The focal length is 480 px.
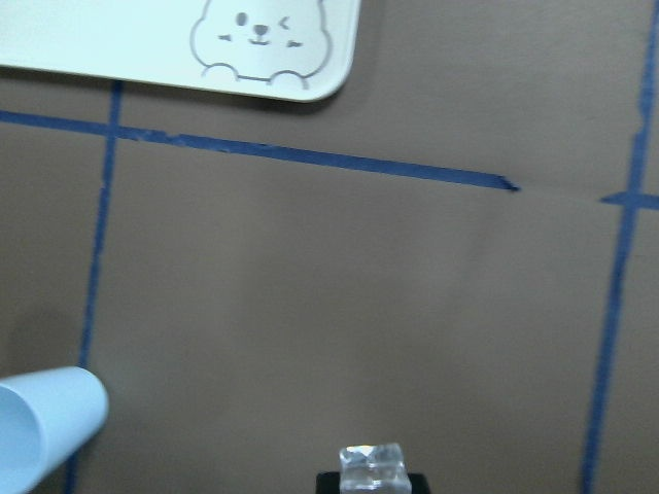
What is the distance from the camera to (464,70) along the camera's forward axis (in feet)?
1.13

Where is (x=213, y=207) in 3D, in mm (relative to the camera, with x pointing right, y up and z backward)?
(-93, 30, -378)

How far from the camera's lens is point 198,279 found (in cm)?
38.2

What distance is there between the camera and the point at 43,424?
12.37 inches

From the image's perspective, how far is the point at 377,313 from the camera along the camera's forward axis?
14.10 inches

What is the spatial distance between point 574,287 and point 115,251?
0.35m

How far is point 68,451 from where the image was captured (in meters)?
0.34

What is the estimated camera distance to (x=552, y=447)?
0.34 m

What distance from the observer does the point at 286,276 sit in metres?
0.37

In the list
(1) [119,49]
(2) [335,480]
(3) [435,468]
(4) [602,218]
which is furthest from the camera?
(1) [119,49]

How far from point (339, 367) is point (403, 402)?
54 mm

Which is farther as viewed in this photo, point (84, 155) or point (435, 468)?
point (84, 155)

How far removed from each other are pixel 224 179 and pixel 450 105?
18.0 centimetres

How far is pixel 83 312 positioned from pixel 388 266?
0.844ft

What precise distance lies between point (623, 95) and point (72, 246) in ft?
1.44

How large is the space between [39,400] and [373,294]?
244mm

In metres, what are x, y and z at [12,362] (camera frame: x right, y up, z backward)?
(-0.276, -0.102, -0.411)

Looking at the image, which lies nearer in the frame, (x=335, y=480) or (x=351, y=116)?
(x=335, y=480)

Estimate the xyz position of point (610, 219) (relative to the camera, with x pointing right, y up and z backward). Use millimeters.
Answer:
(194, 18, -330)

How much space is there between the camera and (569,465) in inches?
13.24

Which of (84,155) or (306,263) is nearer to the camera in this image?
(306,263)

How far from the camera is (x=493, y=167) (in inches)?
13.47

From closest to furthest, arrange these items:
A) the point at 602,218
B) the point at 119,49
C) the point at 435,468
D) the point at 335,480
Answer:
the point at 335,480
the point at 602,218
the point at 435,468
the point at 119,49
